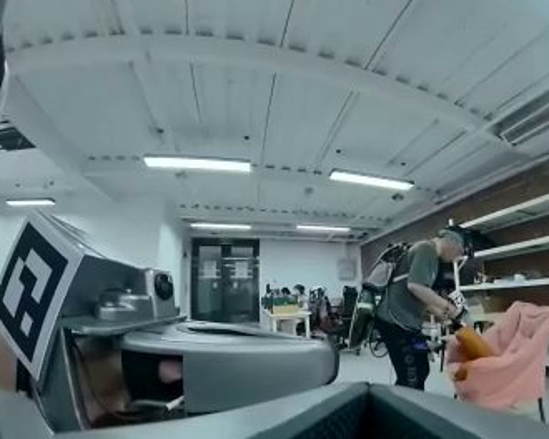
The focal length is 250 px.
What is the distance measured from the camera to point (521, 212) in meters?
1.700

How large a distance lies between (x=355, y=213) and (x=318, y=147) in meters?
2.018

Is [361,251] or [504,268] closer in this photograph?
[504,268]

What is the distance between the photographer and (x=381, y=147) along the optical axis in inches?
106.77

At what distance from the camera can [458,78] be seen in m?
1.566

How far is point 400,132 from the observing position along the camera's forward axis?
2.390 m

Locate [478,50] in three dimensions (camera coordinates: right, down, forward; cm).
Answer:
(132.5, -133.3, 126.7)

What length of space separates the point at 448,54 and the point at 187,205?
452.4 cm

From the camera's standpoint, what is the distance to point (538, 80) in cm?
121.4

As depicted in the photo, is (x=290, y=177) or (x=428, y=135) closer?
(x=428, y=135)

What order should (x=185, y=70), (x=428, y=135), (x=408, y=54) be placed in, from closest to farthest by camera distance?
(x=408, y=54) < (x=185, y=70) < (x=428, y=135)

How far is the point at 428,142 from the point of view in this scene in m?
2.440

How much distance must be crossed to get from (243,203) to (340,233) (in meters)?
1.848

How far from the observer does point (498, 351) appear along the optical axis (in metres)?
1.037

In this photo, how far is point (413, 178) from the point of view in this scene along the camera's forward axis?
3266mm

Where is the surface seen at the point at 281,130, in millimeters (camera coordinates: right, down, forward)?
(46, -925, 2667)

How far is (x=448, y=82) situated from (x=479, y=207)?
6.599 feet

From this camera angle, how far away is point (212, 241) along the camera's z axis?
16.100 feet

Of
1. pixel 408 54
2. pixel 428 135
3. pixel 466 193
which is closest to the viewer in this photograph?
pixel 408 54

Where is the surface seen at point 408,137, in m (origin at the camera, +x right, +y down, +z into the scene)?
(1.395, -0.962, 2.448)

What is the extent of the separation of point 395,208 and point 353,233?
944mm

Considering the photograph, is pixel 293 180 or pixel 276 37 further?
pixel 293 180

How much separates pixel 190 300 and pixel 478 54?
529.0cm
